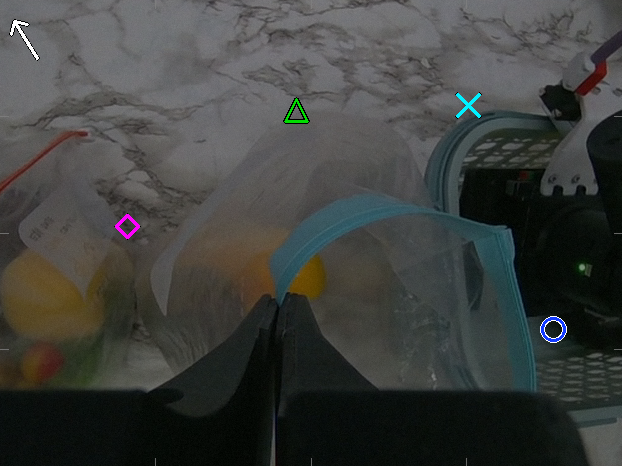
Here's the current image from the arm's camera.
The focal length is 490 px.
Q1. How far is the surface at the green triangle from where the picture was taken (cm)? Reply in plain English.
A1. About 46.3 centimeters from the camera.

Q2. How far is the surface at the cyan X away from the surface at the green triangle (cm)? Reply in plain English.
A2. roughly 18.6 centimeters

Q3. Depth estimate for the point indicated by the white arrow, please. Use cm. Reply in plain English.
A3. Maybe 41.5 centimeters.

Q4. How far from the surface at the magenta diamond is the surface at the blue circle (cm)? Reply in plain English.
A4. Roughly 33.9 centimeters.

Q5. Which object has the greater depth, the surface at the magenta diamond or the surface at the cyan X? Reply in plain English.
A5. The surface at the cyan X, I'd say.

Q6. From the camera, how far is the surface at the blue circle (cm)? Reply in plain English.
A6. 33.1 centimeters.

